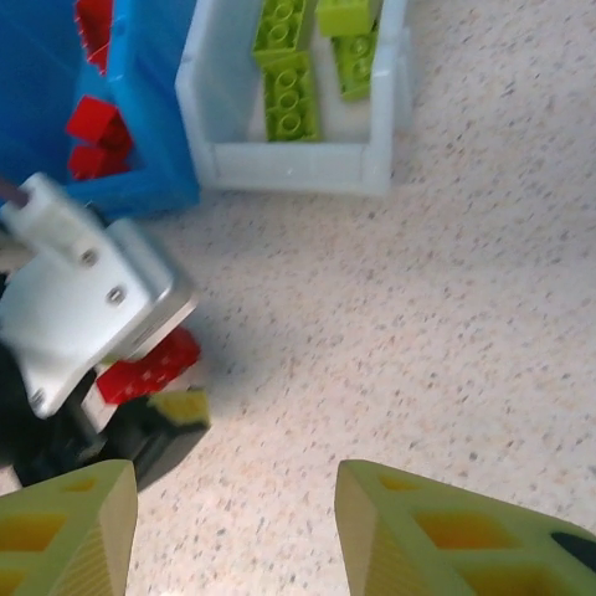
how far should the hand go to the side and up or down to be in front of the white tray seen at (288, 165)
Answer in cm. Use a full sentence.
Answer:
The in-plane displacement between the gripper axis and the white tray seen at (288, 165) amounts to 3.3 cm right and 1.9 cm up.
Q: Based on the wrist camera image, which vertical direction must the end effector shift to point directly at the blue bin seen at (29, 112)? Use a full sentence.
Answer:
For pointing at the blue bin seen at (29, 112), the required shift in the wrist image is up.
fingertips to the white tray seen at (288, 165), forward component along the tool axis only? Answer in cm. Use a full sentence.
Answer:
The forward distance from the fingertips along the gripper's pointing direction to the white tray seen at (288, 165) is 21.7 cm.
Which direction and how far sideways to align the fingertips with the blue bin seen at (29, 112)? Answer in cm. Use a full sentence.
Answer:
To be in line with the blue bin seen at (29, 112), the fingertips should slide 15.4 cm left.
